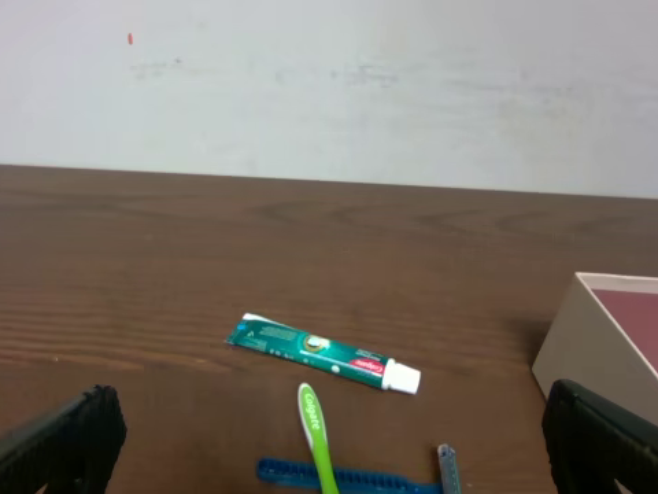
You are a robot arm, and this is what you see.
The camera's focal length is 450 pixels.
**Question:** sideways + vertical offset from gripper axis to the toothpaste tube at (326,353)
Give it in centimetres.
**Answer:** right: 0.4 and down: 13.4

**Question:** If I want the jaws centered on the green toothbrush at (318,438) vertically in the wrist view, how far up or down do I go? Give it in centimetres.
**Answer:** down: 14.1

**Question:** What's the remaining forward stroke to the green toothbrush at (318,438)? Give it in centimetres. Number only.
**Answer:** 11.3

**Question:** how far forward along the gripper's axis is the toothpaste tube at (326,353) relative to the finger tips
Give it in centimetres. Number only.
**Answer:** 18.1

